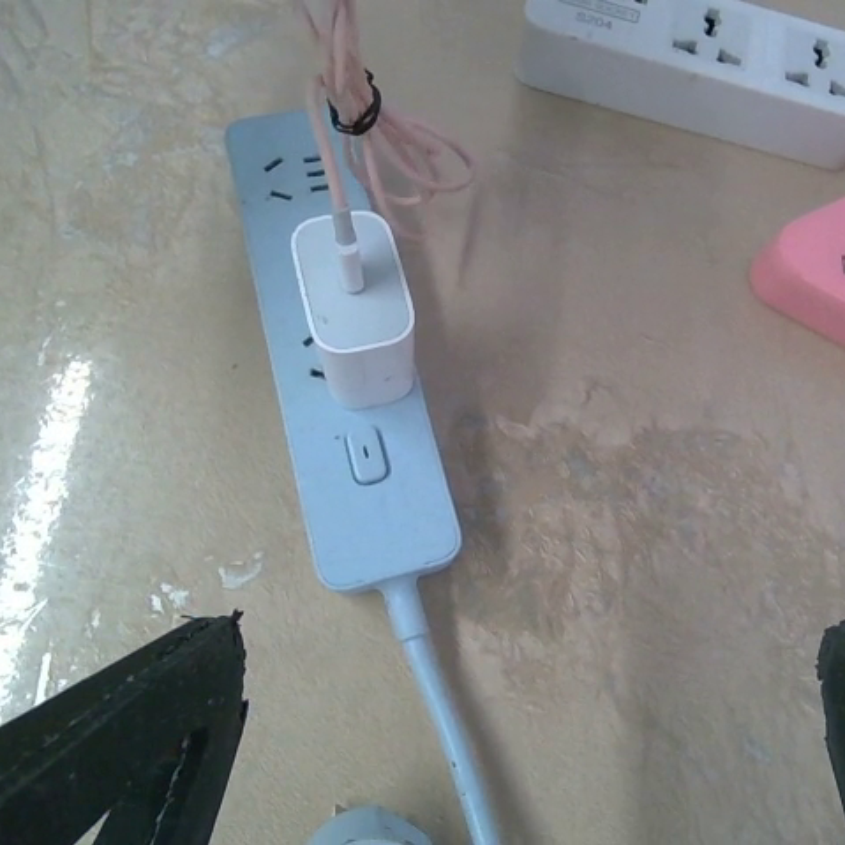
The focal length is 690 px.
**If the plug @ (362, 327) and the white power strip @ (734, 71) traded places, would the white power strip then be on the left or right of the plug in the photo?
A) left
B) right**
A) left

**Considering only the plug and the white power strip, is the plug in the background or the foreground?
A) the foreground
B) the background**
A) the foreground

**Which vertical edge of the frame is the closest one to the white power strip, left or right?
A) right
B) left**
A) right

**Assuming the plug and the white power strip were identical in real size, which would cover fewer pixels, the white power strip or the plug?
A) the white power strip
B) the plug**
A) the white power strip

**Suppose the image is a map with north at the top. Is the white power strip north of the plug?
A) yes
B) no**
A) yes

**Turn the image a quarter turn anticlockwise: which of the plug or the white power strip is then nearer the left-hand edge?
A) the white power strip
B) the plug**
A) the white power strip

